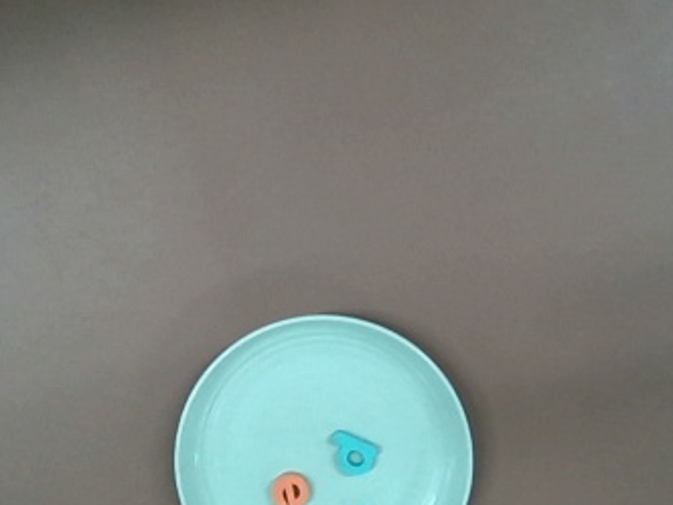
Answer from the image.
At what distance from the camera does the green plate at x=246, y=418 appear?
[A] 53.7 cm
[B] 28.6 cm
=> A
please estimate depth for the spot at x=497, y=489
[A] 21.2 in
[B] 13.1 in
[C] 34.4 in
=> A
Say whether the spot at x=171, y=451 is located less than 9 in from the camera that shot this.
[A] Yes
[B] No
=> B
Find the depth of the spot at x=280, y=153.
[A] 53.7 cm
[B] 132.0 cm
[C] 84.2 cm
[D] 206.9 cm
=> A
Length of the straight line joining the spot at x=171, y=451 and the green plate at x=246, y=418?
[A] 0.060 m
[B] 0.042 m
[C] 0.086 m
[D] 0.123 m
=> A
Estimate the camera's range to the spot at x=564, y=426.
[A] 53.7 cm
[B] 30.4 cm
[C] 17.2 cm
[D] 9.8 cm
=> A
